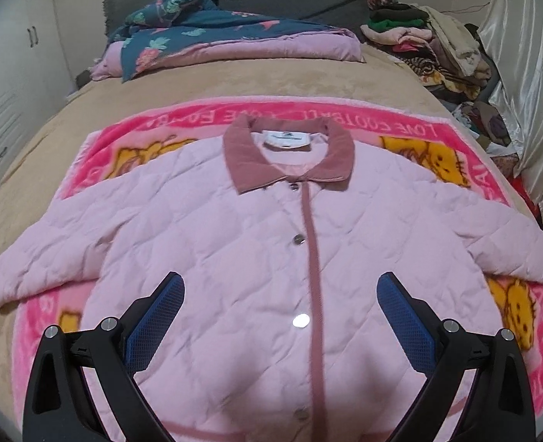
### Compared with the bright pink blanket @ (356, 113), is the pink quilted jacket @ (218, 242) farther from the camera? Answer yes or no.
no

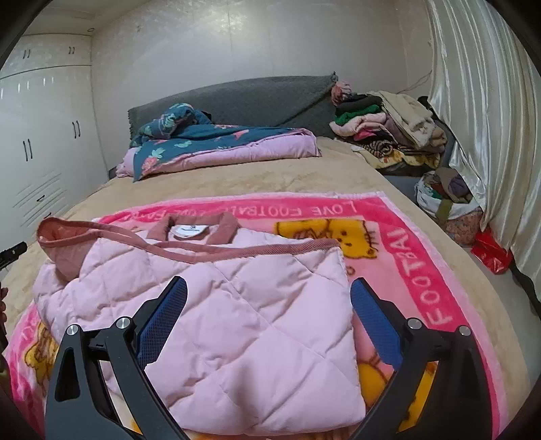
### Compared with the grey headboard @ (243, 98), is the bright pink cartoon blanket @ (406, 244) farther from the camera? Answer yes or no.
no

